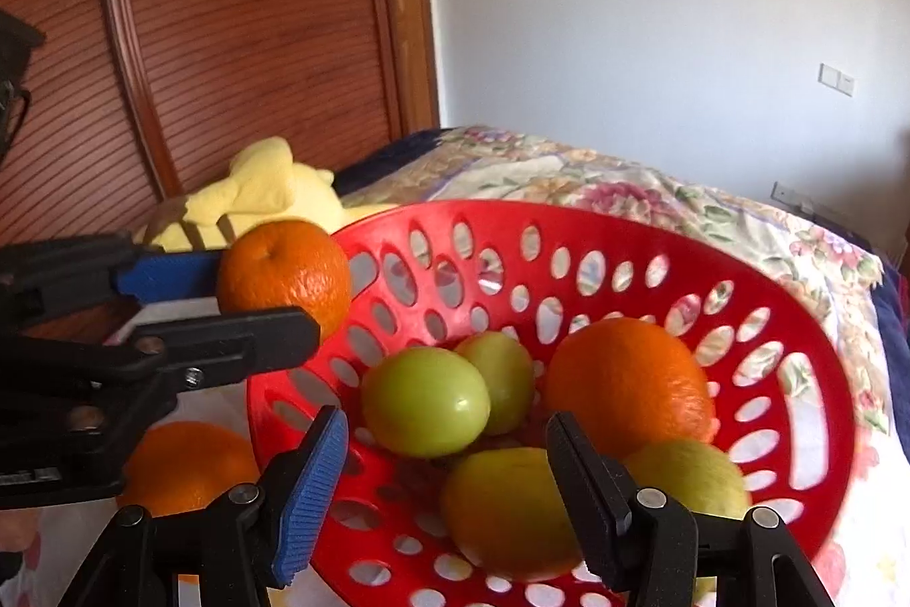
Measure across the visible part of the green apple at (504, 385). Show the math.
True span ≈ 5.2 cm
Edge pixels: (485, 331), (518, 426)
Apparent span = √((518 − 485)² + (426 − 331)²) = 101 px
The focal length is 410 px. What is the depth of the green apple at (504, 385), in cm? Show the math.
Distance from the camera = focal length × true span / apparent span = 410 × 5.2 / 101 = 21.1 cm
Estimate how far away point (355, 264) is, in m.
0.208
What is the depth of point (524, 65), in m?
1.731
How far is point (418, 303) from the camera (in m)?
0.229
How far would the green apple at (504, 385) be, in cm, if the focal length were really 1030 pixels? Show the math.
Distance from the camera = focal length × true span / apparent span = 1030 × 5.2 / 101 = 53.0 cm
